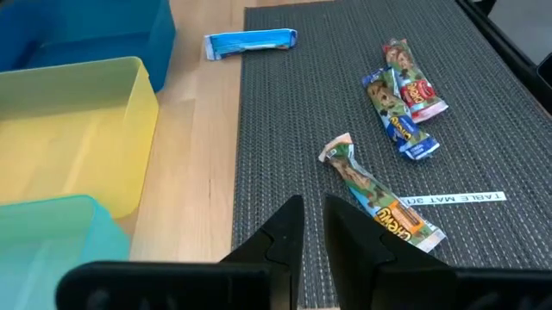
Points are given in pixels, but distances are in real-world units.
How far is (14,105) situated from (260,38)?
34.6 centimetres

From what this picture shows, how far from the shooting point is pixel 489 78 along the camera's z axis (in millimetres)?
374

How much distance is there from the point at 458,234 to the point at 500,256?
0.115 ft

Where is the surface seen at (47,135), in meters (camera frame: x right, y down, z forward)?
(-0.300, -0.029, 0.360)

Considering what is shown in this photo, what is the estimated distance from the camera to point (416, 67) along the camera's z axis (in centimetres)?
35.6

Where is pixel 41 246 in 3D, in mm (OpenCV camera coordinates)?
(-232, 88, 271)

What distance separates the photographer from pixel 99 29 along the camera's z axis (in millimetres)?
483

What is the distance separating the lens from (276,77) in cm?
39.7

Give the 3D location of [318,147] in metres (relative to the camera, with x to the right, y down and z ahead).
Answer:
(0.046, -0.011, 0.321)

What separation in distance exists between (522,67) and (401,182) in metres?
0.251

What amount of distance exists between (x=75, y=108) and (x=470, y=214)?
0.491 m

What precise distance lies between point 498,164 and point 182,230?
0.336m

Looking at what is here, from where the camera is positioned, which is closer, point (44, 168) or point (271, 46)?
point (44, 168)

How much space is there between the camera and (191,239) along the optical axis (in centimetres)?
26.7

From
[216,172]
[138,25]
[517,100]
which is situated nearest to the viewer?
[216,172]

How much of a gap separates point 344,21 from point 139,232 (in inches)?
17.30

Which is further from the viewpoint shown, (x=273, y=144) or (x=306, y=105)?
(x=306, y=105)

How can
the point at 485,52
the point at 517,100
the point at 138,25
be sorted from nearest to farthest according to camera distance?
the point at 517,100, the point at 485,52, the point at 138,25

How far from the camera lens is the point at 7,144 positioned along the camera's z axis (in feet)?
1.162

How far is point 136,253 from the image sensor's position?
263 mm

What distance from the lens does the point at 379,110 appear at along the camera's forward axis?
33.0 centimetres

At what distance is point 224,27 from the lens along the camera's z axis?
0.486 meters

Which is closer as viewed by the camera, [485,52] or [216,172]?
[216,172]
